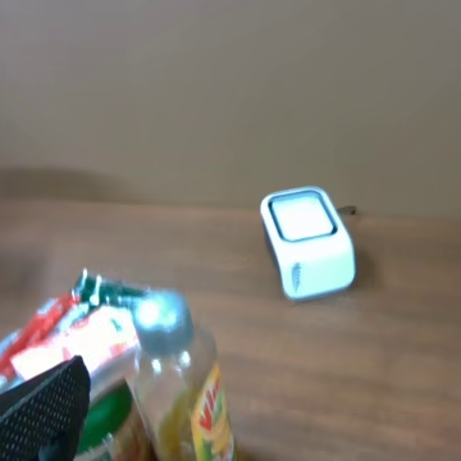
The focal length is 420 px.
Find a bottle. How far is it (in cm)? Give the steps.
Position in the image: (178, 389)
Endpoints: (133, 387), (218, 370)
Size in the image = sqrt((218 - 133)^2 + (387 - 370)^2) = 87 px
True size ≈ 5.0 cm
Distance from the camera = focal length * true size / size in the image = 420 * 5.0 / 87 = 24.1 cm
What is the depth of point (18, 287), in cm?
56.3
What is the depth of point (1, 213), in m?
0.809
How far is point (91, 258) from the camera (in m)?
0.619
